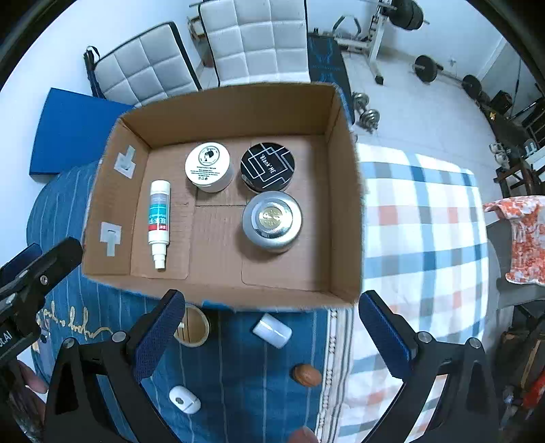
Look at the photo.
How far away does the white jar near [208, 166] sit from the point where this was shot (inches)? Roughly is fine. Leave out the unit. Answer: 11
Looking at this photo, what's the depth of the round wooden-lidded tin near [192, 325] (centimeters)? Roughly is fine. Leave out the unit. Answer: 25
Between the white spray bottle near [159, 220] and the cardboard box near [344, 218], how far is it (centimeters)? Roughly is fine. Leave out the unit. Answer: 25
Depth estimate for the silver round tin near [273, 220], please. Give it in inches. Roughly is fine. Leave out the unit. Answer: 9
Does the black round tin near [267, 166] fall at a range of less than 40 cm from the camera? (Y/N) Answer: Y.
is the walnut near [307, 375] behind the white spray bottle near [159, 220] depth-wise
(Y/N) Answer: N.
